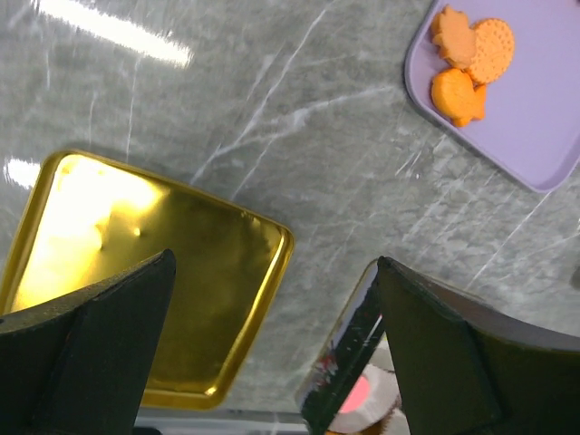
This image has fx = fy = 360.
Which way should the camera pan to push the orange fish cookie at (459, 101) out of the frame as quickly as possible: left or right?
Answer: left
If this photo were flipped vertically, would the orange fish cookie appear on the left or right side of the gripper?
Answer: right
